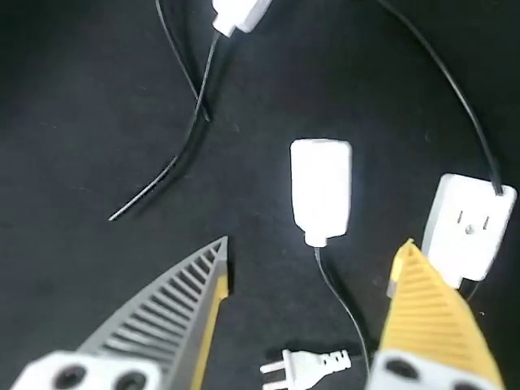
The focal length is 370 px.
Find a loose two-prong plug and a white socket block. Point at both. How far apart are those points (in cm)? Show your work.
Loose two-prong plug: at (305, 366), depth ≈ 22.0 cm
White socket block: at (321, 189), depth ≈ 17.8 cm
Offset across the image ≈ 10.5 cm
Depth offset = 22.0 − 17.8 = 4.2 cm
Total distance = √(offset across the image² + depth offset²) = √(10.5² + 4.2²) = 11.3 cm
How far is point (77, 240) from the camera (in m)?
0.242
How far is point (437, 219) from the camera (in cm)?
18.5
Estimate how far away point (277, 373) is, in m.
0.225
